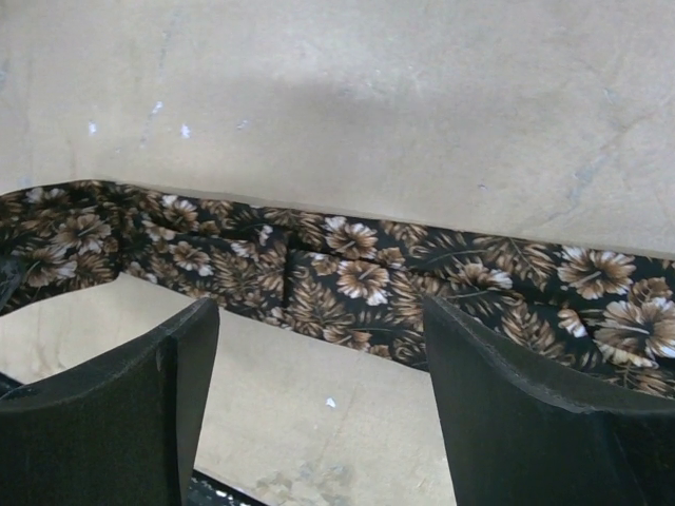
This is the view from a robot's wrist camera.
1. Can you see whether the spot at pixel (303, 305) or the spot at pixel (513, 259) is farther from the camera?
the spot at pixel (303, 305)
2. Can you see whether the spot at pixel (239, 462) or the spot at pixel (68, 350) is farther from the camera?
the spot at pixel (68, 350)
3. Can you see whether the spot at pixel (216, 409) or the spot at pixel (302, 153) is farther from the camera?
the spot at pixel (216, 409)
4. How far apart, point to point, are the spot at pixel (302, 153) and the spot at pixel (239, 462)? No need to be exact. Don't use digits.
eight inches
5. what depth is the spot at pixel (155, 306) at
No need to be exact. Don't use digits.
eleven inches
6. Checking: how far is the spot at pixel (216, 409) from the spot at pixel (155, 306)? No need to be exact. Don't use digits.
three inches
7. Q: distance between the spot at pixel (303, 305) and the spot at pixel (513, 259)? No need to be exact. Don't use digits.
four inches
